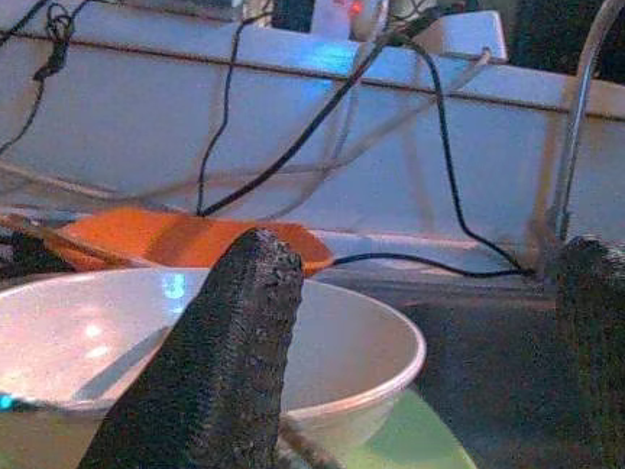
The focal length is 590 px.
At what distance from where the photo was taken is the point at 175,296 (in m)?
0.305

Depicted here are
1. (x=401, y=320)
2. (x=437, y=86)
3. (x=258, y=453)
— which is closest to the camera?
(x=258, y=453)

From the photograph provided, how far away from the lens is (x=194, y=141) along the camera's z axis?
606 mm

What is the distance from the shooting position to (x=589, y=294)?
8.5 cm

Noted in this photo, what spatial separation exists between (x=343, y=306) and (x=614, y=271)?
21.3cm

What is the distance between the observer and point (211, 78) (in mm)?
600

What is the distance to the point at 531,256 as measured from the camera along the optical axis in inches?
26.53

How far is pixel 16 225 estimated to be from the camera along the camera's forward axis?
0.348 m

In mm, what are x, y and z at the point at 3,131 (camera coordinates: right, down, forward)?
(-299, -100, 588)

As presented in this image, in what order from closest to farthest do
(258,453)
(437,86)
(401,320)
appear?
1. (258,453)
2. (401,320)
3. (437,86)

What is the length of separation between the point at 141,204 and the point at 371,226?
24.8 centimetres

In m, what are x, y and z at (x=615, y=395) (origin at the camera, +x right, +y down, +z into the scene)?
(0.041, 0.022, 0.075)

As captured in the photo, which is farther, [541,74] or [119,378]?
[541,74]

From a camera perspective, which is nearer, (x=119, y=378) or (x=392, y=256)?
(x=119, y=378)

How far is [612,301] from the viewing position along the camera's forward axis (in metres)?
0.079

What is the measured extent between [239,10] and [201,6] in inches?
1.43

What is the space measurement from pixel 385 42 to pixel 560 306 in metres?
0.555

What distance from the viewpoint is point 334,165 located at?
0.643 metres

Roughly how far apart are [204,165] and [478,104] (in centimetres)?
31.3

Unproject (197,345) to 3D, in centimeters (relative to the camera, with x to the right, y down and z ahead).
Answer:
(-1.4, 1.3, 7.1)

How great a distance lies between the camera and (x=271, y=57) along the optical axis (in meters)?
0.591

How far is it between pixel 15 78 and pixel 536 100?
543 millimetres

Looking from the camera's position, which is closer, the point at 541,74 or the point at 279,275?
the point at 279,275
